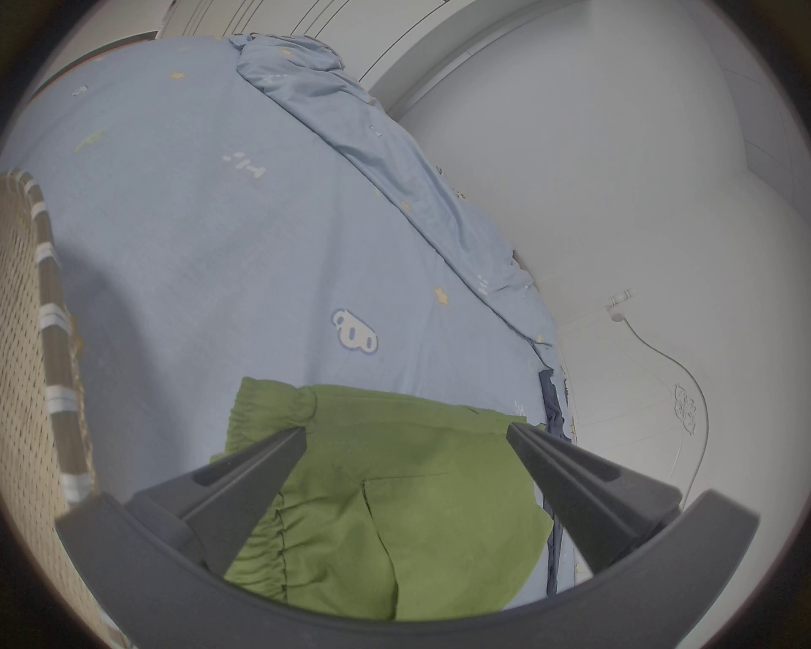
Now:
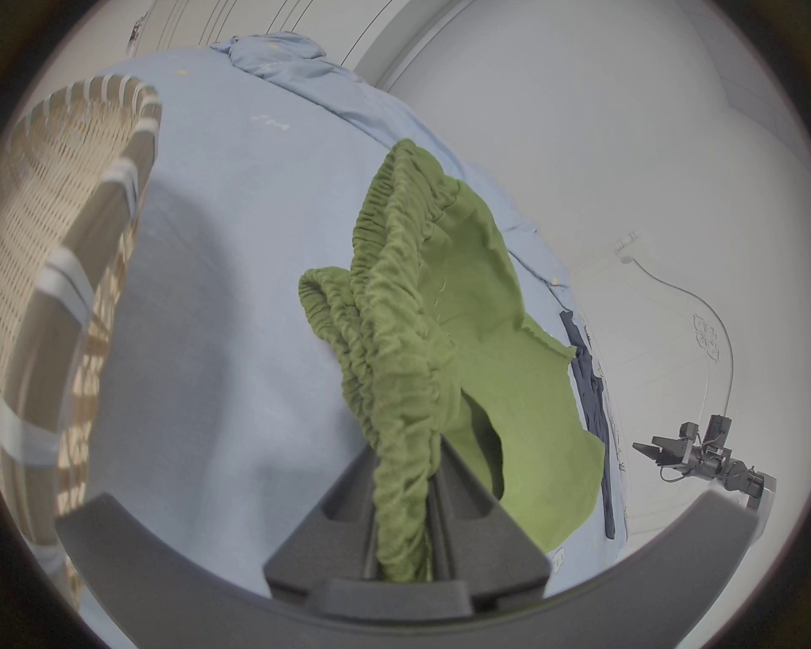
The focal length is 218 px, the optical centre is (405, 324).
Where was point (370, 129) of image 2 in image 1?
[366, 167]
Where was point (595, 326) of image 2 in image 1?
[575, 381]
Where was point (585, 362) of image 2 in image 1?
[555, 427]
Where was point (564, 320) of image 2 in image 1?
[542, 379]
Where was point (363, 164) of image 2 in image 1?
[341, 223]
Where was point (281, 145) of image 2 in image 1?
[243, 206]
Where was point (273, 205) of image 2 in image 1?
[212, 312]
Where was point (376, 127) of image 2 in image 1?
[374, 166]
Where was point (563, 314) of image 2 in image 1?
[542, 373]
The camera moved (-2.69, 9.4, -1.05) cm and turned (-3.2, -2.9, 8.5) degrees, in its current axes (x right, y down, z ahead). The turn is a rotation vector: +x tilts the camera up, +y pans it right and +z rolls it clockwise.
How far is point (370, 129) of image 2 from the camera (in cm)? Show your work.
Match in image 1: (366, 167)
Lens distortion: too large to triangulate
Depth ≈ 33.4 cm
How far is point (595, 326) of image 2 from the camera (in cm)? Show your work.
Match in image 1: (575, 381)
Lens distortion: too large to triangulate
Depth ≈ 91.8 cm
